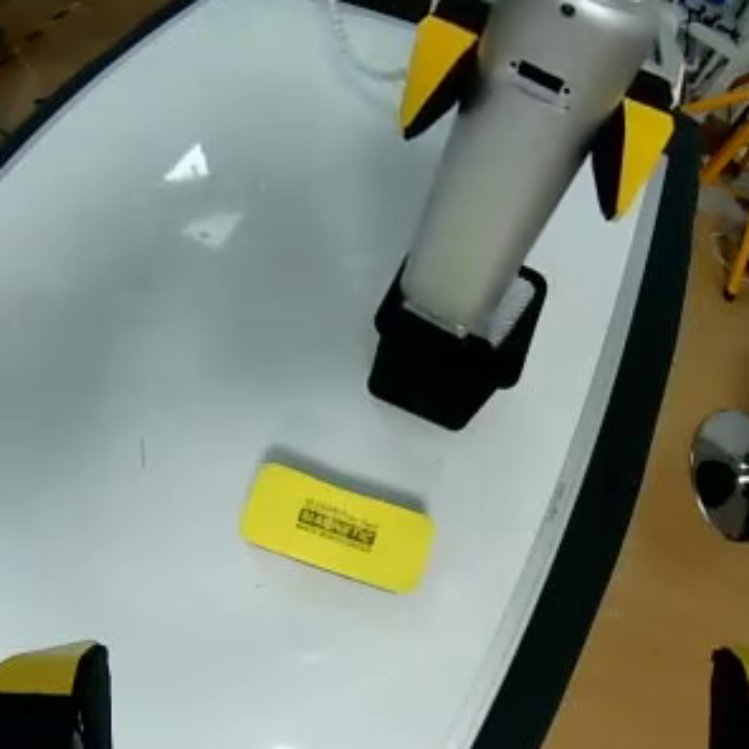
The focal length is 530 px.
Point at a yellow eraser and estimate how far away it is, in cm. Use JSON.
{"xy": [373, 540], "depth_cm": 30.3}
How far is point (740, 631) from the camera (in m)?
1.187
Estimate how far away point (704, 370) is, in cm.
140.2
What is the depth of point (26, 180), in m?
0.361
